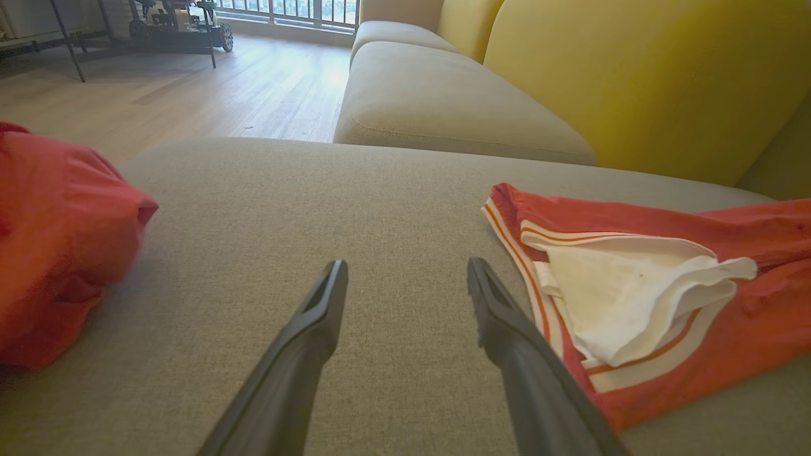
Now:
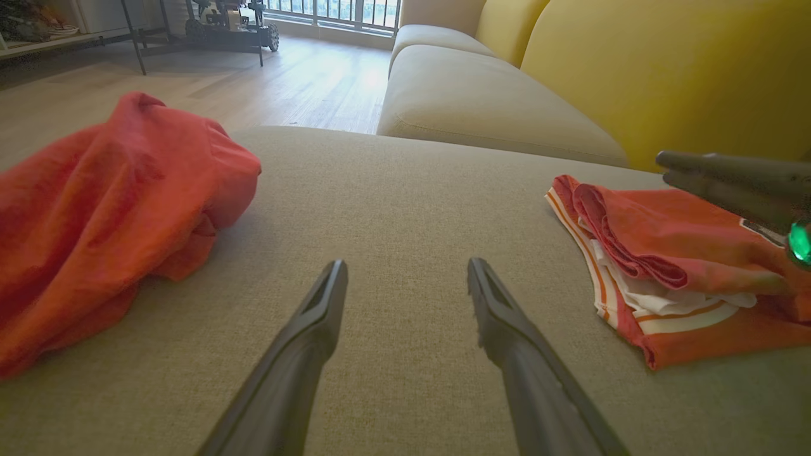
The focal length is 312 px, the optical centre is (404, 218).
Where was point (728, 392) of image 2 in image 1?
[731, 442]
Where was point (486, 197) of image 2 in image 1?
[448, 215]
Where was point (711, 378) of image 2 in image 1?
[711, 427]
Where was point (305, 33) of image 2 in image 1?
[262, 32]
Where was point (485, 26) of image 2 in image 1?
[446, 21]
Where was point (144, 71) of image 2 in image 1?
[83, 77]
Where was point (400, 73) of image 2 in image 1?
[358, 71]
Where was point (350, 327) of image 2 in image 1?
hidden
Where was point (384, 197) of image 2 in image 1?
[326, 224]
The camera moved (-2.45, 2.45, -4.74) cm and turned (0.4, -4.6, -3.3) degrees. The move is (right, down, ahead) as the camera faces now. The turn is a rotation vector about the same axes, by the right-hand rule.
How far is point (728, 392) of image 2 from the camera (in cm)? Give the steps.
In image 1: (731, 442)
Lens distortion: too large to triangulate
Depth: about 19.5 cm
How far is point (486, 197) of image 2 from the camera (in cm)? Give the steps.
In image 1: (448, 215)
Lens distortion: small
With the camera's turn undone = (448, 215) rotated by (-0.4, 4.6, 3.3) degrees = (474, 220)
Shift in y = 220 - 197 = 23 px
Pixels from centre = 220 - 218 = 2 px
Depth = (focal length * move down - pixels from centre * move ahead) / shift = (312 * 2.45 - 2 * (-4.74)) / 23 = (764.4 - (-9.48)) / 23 = 773.88 / 23 = 33.6 cm
